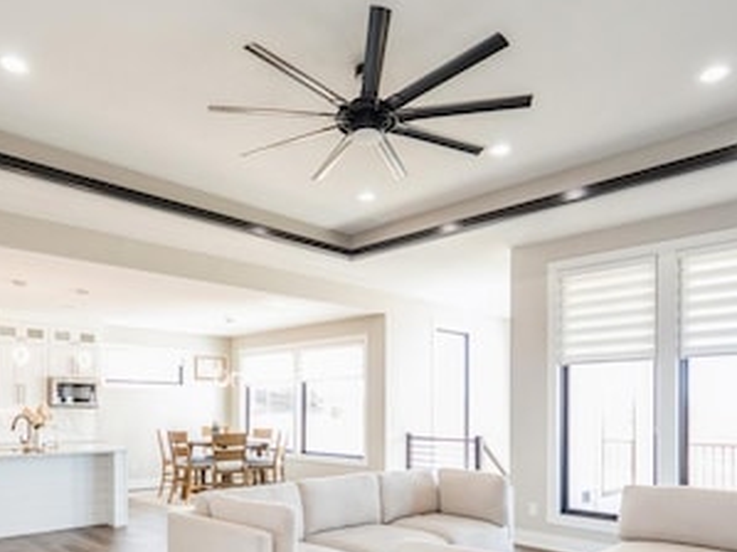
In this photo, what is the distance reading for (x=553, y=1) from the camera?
3034mm

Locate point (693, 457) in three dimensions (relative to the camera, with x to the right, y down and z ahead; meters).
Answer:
(2.59, 1.50, 5.27)

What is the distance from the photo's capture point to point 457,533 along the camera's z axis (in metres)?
4.39

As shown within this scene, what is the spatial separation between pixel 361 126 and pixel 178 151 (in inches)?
71.5

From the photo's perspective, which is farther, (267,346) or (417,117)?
(267,346)

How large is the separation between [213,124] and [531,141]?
216 centimetres

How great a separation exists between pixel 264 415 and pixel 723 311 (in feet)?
24.0

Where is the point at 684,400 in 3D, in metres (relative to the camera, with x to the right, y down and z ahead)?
(2.52, 1.04, 5.33)

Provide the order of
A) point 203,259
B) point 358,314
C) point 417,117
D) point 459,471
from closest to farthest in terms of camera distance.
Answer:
point 417,117 → point 459,471 → point 203,259 → point 358,314

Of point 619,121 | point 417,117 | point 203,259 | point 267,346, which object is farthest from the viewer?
point 267,346

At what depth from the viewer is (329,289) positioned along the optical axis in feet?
24.6

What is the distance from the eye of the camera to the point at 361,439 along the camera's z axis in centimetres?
901

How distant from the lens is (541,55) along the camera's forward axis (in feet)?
11.4

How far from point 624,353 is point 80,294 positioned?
5.66m

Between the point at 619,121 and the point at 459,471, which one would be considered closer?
the point at 619,121

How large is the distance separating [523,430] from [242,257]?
3240 millimetres

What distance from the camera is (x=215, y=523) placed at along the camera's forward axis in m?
3.29

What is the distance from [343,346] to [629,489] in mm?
5329

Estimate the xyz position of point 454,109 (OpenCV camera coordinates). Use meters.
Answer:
(0.38, -0.76, 3.11)

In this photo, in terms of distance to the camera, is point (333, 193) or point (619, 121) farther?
point (333, 193)

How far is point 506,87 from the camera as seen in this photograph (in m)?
3.76

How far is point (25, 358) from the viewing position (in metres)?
8.15

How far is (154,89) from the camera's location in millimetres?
3609
